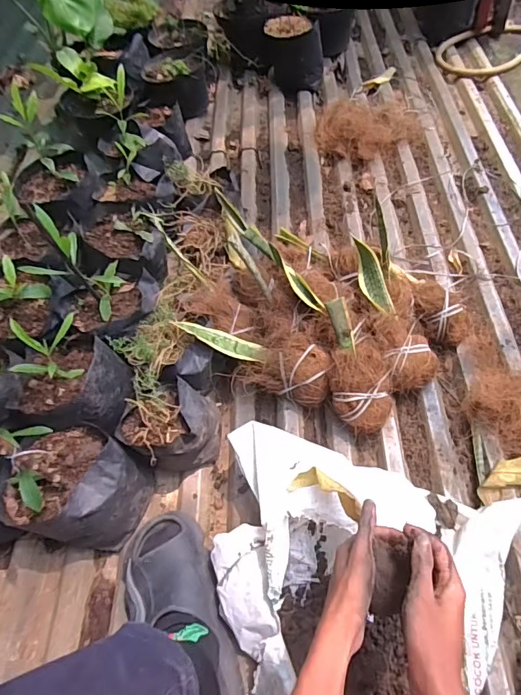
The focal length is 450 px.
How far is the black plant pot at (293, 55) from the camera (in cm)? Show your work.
Edge pixels: (293, 14), (293, 95)
Real size ≈ 23.9 cm
Size in the image = 95 - 14 = 81 px
Distance from the camera = focal length × real size / size in the image = 450 × 23.9 / 81 = 132.8 cm
